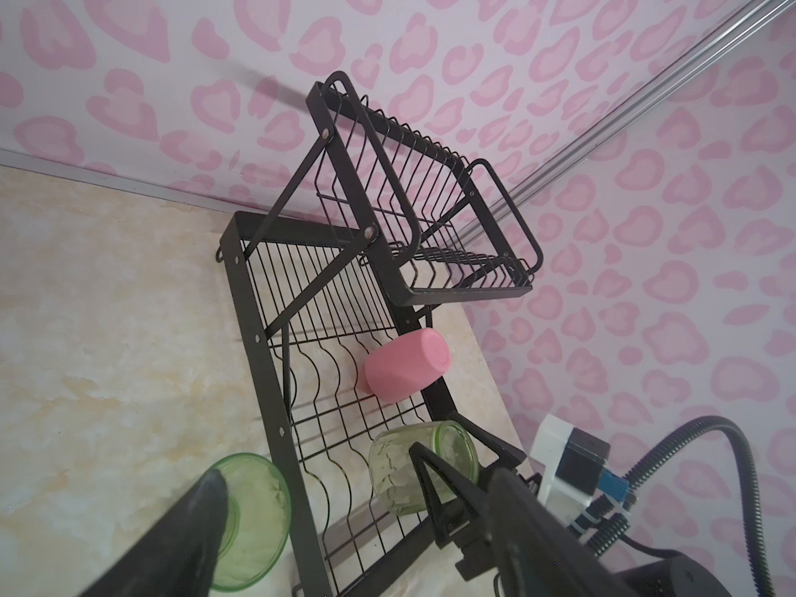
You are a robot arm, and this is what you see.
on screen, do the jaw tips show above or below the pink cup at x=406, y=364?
below
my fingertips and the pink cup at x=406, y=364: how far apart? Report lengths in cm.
35.0 centimetres
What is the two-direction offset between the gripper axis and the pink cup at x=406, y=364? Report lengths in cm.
right 7.2 centimetres, then down 18.0 centimetres
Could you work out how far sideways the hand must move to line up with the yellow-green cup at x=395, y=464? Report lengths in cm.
right 4.6 centimetres
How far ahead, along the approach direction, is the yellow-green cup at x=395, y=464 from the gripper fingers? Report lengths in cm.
17.7 centimetres
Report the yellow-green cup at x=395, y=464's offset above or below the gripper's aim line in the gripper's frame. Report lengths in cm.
down 21.3 centimetres
